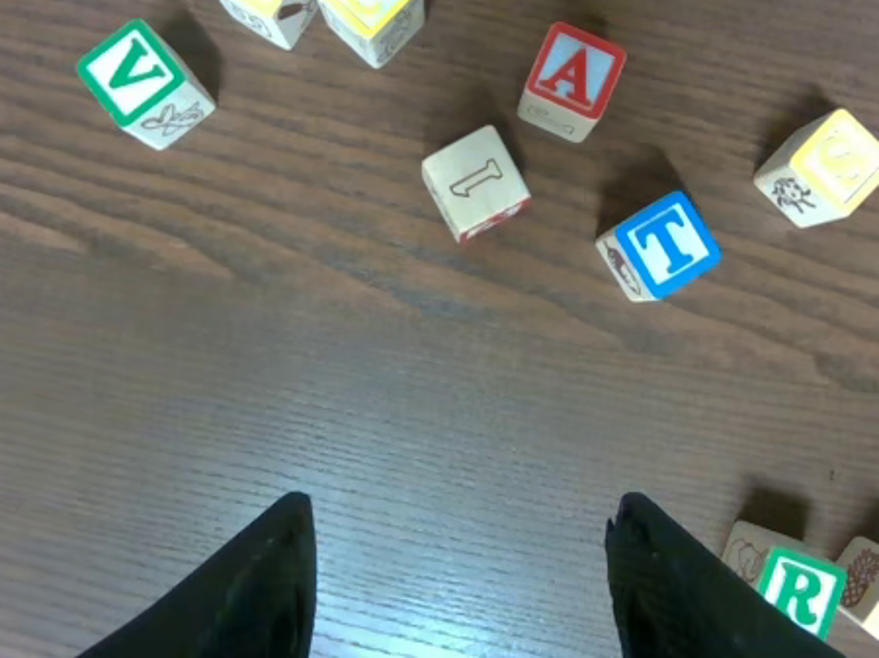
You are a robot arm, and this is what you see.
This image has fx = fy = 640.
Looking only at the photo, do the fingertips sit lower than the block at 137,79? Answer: Yes.
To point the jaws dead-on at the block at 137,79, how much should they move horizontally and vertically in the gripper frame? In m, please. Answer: 0.11 m to the left / 0.05 m up.
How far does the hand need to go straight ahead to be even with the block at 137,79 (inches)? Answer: About 7 in.
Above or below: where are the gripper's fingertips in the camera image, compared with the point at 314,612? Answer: Above.
